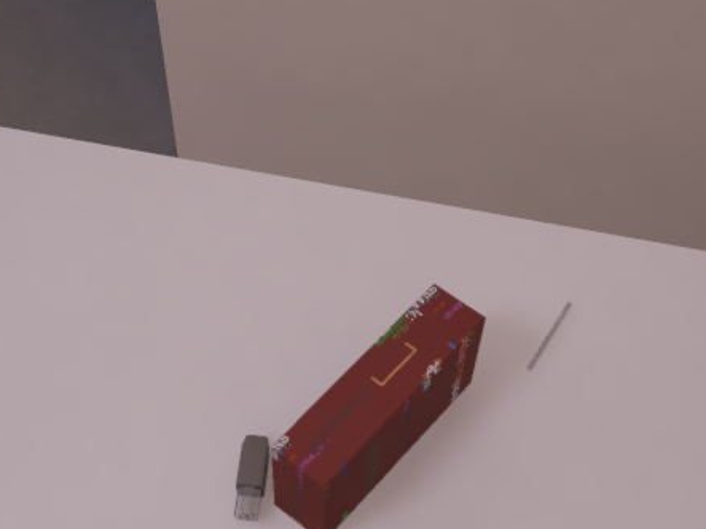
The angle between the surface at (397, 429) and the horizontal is 90 deg.
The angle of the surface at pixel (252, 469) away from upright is 90 deg.
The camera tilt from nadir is 38 deg.
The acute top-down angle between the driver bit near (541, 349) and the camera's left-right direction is 59 deg.
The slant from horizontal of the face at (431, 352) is 0 deg.
